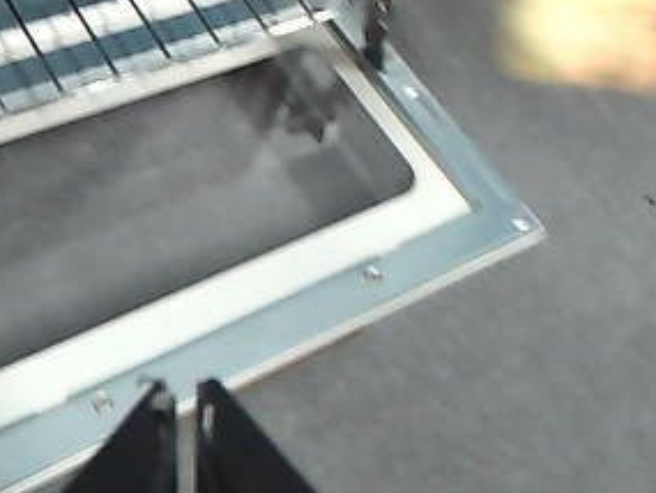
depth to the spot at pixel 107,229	0.429 meters
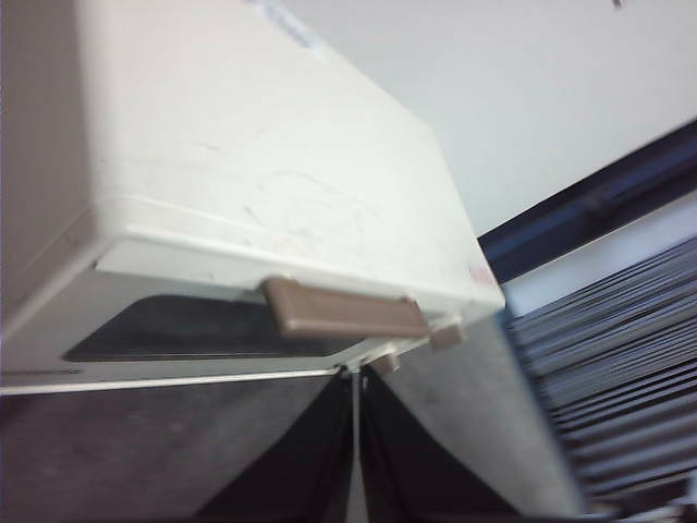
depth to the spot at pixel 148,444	0.344 meters
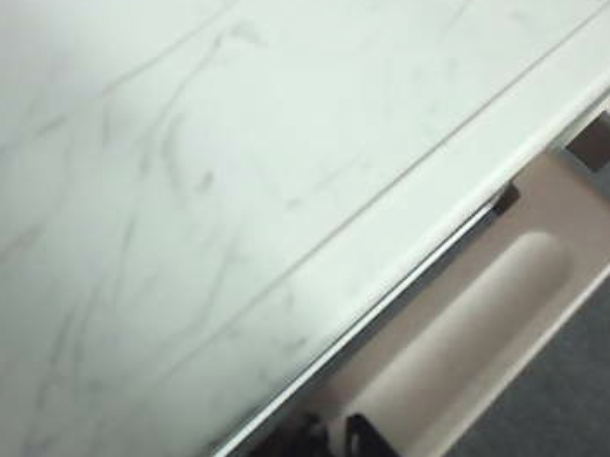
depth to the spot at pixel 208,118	0.132 meters
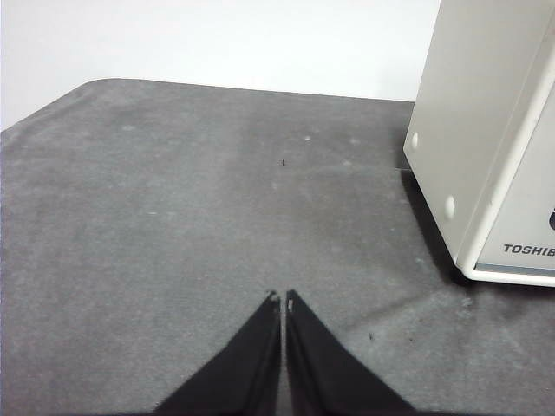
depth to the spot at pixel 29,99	0.705 meters
